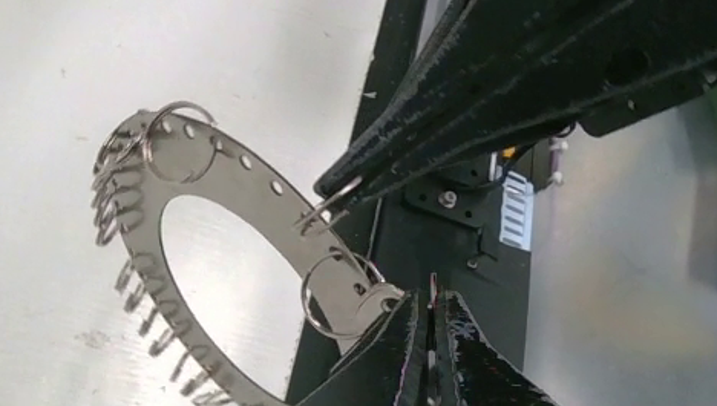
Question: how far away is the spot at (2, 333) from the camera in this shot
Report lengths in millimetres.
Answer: 383 millimetres

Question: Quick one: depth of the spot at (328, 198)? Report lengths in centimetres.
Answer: 17.1 centimetres

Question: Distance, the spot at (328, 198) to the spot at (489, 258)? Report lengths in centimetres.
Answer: 36.3 centimetres

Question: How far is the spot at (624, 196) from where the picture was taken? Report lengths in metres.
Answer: 0.601 metres

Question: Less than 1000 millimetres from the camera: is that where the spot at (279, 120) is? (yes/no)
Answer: Yes

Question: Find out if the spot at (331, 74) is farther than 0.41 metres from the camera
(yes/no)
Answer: Yes

